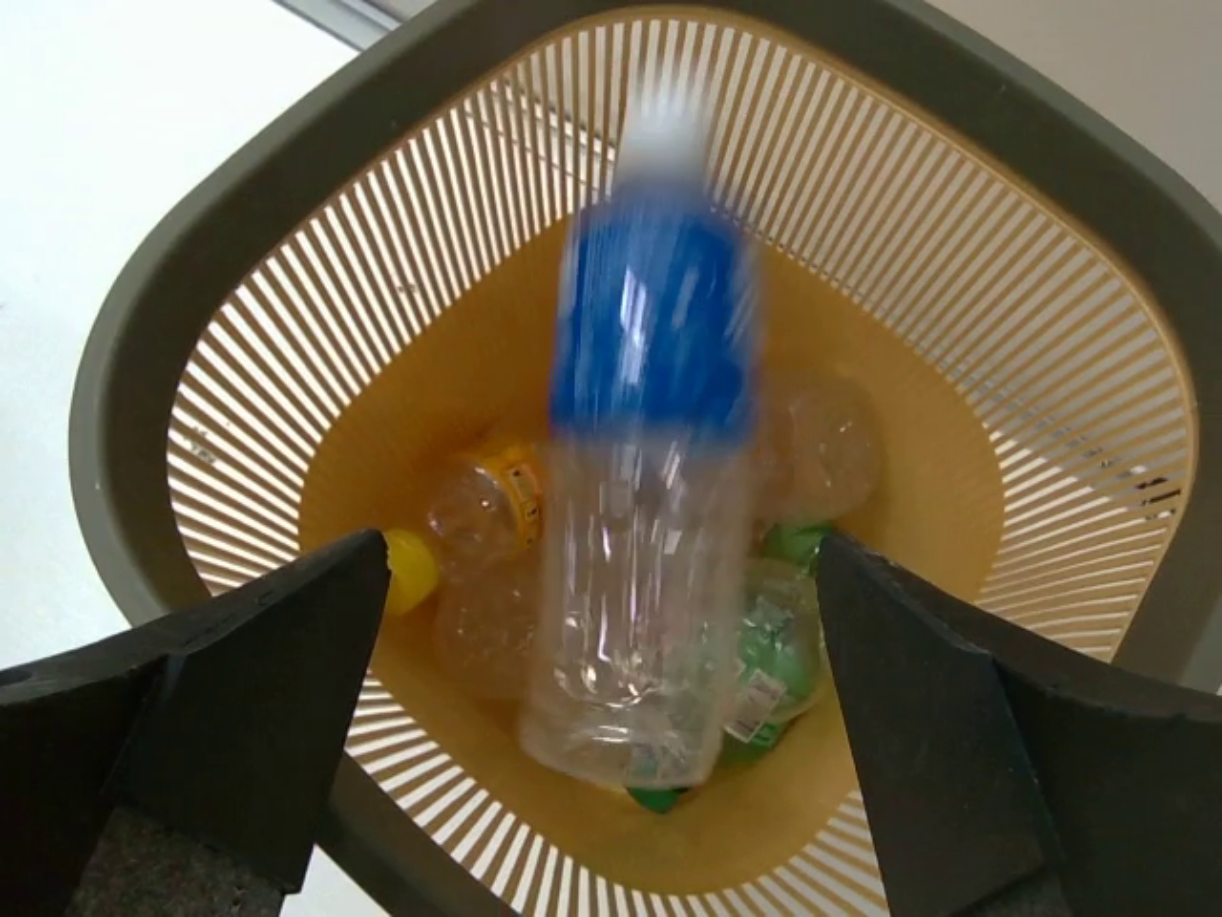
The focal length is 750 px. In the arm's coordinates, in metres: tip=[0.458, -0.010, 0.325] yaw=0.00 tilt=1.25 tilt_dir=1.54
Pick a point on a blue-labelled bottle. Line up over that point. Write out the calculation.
Blue-labelled bottle: at (676, 635)
Going straight down, the gripper lands at: (569, 682)
Offset right in the image ~ 0.035 m
Offset up in the image ~ 0.002 m
Image right, in the arm's axes = (cos(yaw), sin(yaw)) = (cos(0.00), sin(0.00)) = (1.000, 0.000)
Image up, in the arm's axes = (-sin(yaw), cos(yaw)) = (0.000, 1.000)
Move = offset right * image right + offset up * image up = 0.035 * (1.000, 0.000) + 0.002 * (0.000, 1.000) = (0.035, 0.002) m
New position = tip + move = (0.458, -0.010) + (0.035, 0.002) = (0.493, -0.008) m
Distance to move = sqrt(0.035**2 + 0.002**2) = 0.035 m
Lined up already (within 0.02 m)? 0.035 >= 0.02, so no
